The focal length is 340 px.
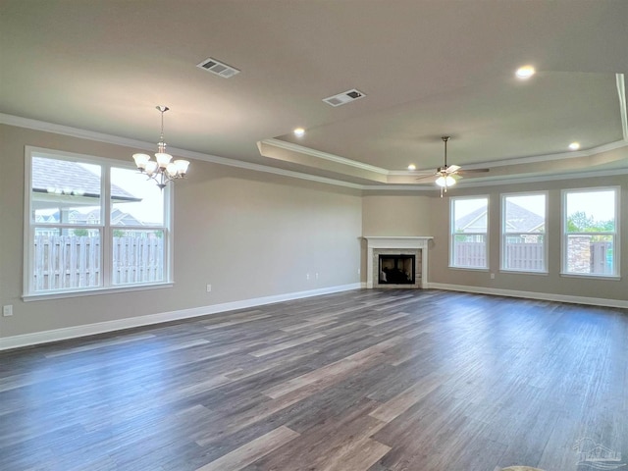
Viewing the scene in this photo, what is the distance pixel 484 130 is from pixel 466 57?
300 cm

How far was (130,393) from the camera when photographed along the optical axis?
297 cm

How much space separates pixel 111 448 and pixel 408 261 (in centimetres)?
849

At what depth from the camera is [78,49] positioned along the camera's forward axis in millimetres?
2631

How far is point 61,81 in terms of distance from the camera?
321 cm

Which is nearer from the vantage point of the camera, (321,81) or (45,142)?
(321,81)

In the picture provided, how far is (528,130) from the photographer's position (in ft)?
17.1

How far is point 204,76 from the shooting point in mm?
3049

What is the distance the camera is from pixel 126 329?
5012mm

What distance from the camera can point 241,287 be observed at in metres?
6.55

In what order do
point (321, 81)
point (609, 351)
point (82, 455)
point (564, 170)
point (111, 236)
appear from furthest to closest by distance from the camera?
point (564, 170)
point (111, 236)
point (609, 351)
point (321, 81)
point (82, 455)

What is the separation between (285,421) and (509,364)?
2608 millimetres

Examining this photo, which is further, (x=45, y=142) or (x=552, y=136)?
(x=552, y=136)

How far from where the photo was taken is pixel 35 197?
14.4ft

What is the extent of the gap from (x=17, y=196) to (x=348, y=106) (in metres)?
4.19

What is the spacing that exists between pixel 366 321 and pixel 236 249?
8.97 feet

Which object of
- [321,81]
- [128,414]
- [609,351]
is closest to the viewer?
[128,414]

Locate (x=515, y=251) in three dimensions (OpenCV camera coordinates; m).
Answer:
(4.79, 0.38, 8.09)

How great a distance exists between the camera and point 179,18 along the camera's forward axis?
2227 mm

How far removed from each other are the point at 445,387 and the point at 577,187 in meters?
6.48

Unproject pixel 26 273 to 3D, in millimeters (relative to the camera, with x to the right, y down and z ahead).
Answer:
(-3590, 471, 4246)

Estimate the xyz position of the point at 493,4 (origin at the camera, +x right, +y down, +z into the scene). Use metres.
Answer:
(1.06, -1.37, 2.03)

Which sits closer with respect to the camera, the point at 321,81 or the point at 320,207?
the point at 321,81
